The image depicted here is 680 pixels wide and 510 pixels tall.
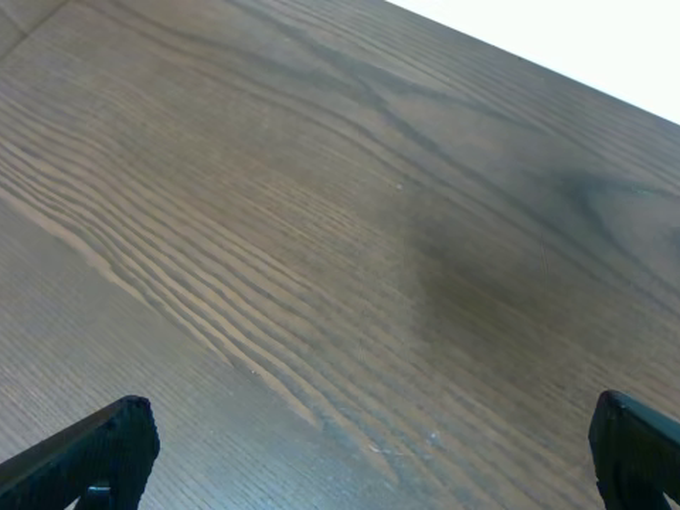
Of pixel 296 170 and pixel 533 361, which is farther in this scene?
pixel 296 170

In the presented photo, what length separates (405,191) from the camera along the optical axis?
1.191ft

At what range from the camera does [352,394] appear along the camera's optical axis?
1.014ft

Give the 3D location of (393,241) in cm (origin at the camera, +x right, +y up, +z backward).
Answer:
(4.1, 1.0, -34.8)

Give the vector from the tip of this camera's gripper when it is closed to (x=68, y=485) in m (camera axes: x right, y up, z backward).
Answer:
(-0.047, -0.003, 0.020)

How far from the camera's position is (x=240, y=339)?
33.1 cm

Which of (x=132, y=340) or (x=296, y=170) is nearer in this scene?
(x=132, y=340)

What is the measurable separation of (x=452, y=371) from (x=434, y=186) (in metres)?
0.144

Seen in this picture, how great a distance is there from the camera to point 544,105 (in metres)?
0.380

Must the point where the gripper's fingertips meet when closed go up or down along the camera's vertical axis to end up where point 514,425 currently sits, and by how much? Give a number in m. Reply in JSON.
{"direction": "down", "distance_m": 0.076}

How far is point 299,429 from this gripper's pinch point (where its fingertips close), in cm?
22.6

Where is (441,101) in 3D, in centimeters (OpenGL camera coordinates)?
(8.8, 13.2, -39.2)

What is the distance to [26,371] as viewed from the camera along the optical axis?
0.338 metres

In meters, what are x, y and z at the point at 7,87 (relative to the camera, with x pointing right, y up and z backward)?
(-0.314, 0.159, -0.448)

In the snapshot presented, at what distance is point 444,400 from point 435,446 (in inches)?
1.17

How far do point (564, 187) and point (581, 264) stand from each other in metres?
0.064

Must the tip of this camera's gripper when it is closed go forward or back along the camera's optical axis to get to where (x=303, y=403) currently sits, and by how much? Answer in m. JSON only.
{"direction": "forward", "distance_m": 0.215}

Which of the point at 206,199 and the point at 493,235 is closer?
the point at 493,235

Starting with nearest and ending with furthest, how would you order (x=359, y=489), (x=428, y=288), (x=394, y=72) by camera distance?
(x=359, y=489) → (x=428, y=288) → (x=394, y=72)

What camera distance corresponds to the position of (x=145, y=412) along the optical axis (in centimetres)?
9.8

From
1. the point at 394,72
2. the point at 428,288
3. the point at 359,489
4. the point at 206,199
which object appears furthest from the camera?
the point at 394,72

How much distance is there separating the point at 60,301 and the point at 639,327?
1.385ft

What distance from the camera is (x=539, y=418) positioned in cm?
29.1

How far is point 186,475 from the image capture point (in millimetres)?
301

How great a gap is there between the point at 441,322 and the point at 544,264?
89mm

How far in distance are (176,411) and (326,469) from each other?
11.0 cm

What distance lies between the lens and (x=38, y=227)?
38.4 cm
